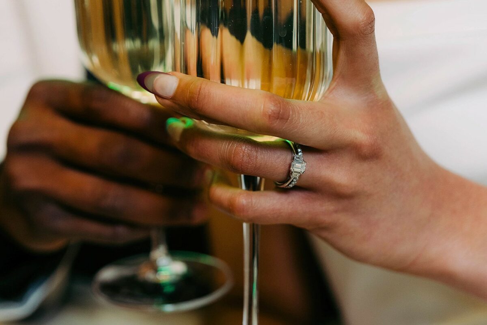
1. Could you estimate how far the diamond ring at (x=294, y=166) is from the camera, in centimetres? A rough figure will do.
28 centimetres.
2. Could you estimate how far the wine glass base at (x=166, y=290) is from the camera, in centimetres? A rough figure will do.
44 centimetres.
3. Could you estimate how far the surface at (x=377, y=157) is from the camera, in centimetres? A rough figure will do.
30 centimetres.
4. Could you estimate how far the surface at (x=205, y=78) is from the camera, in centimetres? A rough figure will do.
27 centimetres.
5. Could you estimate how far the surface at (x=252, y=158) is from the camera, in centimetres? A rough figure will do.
28 centimetres.
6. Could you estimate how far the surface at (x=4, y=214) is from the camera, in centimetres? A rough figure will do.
47 centimetres.
